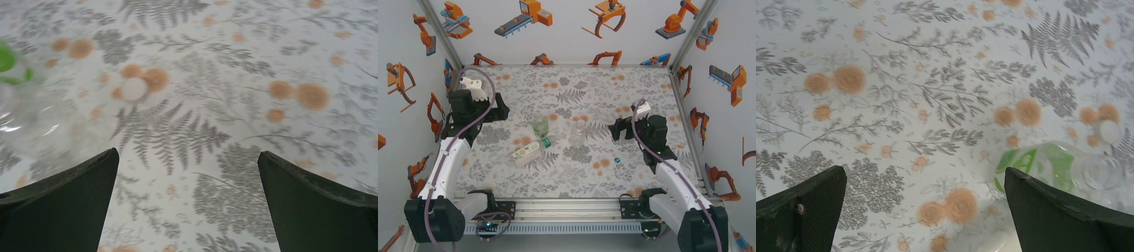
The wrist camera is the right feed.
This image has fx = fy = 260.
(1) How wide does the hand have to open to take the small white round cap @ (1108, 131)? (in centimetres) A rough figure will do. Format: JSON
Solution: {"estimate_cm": 4}
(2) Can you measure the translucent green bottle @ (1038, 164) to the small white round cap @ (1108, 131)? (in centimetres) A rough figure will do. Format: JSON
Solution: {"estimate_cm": 22}
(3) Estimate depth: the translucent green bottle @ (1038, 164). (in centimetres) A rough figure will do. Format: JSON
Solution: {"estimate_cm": 26}
